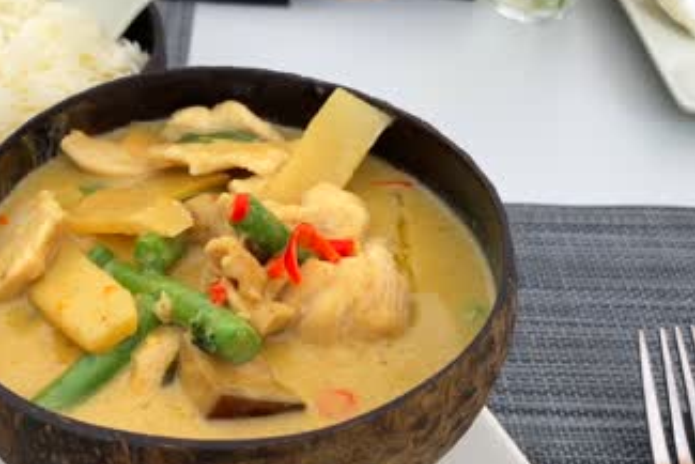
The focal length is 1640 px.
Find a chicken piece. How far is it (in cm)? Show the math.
Position in the image: (223, 157)
Edges: (148, 155), (287, 157)
Size in pixels = sqrt((287 - 148)^2 + (157 - 155)^2) = 139 px
Real size: about 3.6 cm
Distance = focal length * real size / size in pixels = 1640 * 3.6 / 139 = 42.5 cm
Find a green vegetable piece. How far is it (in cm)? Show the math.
Position in the image: (189, 311)
Edges: (93, 251), (257, 353)
Size in pixels = sqrt((257 - 93)^2 + (353 - 251)^2) = 193 px
Real size: about 4.4 cm
Distance = focal length * real size / size in pixels = 1640 * 4.4 / 193 = 37.4 cm
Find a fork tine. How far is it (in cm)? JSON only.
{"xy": [676, 413], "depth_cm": 44.4}
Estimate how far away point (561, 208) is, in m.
0.541
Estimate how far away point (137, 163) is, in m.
0.441
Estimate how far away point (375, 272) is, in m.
0.384
